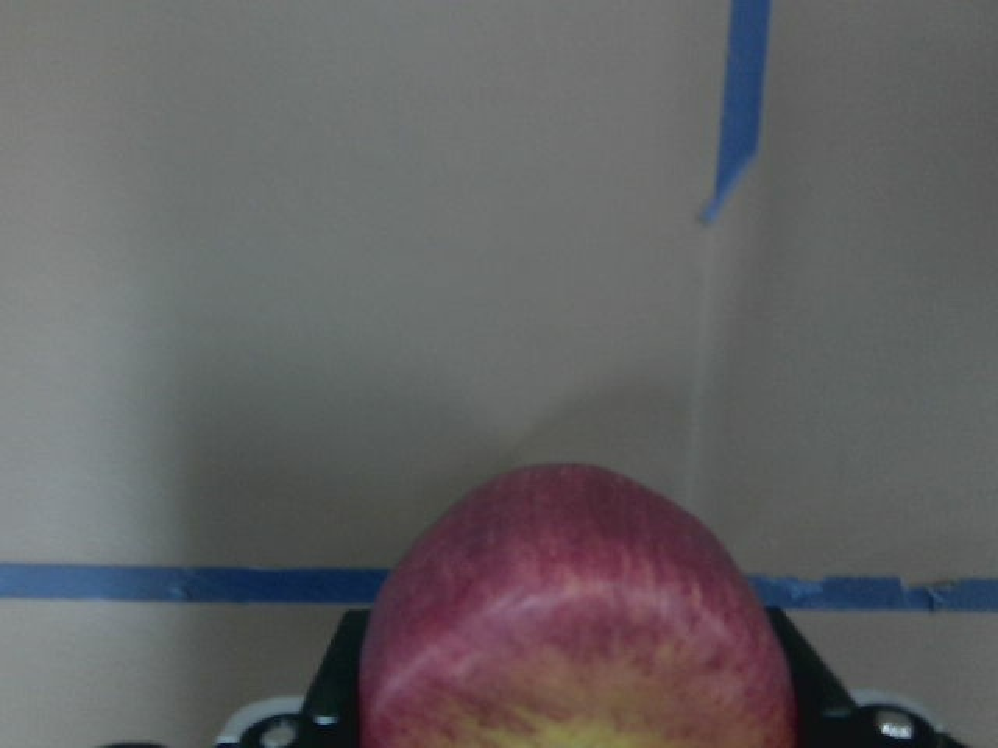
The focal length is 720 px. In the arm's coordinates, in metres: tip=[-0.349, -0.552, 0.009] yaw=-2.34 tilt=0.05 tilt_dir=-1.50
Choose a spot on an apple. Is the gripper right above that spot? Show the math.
Apple: pixel (566, 611)
Going straight down, the gripper lands at: (559, 635)
Gap right in the picture ~ -0.002 m
Gap up in the picture ~ 0.021 m
Picture right, in the arm's axes = (cos(yaw), sin(yaw)) = (cos(-2.34), sin(-2.34)) = (-0.696, -0.718)
Picture up, in the arm's axes = (-sin(yaw), cos(yaw)) = (0.718, -0.696)
Move = gap right * picture right + gap up * picture up = -0.002 * (-0.696, -0.718) + 0.021 * (0.718, -0.696) = (0.016, -0.013) m
New position = tip + move = (-0.349, -0.552) + (0.016, -0.013) = (-0.333, -0.565) m
Distance to move = sqrt(0.016**2 + (-0.013)**2) = 0.021 m
Lined up (within 0.02 m)? 0.021 >= 0.02, so no
